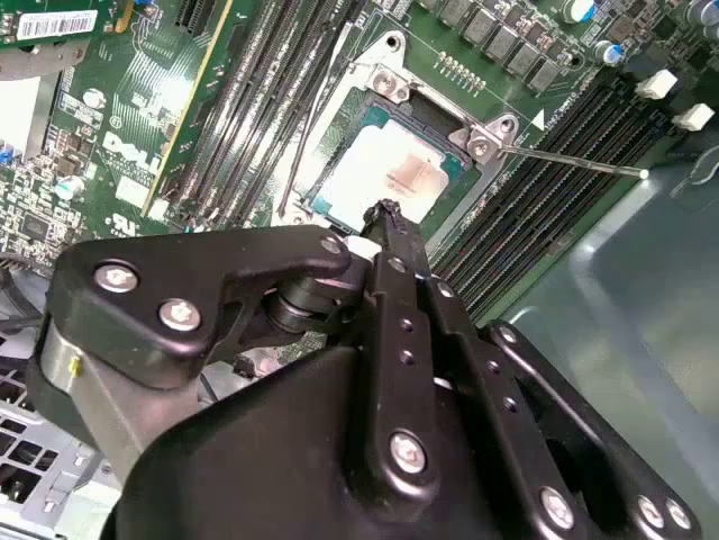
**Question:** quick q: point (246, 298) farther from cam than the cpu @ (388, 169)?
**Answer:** nope

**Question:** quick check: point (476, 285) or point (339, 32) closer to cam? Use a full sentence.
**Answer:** The nearer to the camera, of point (476, 285) and point (339, 32), is point (339, 32).

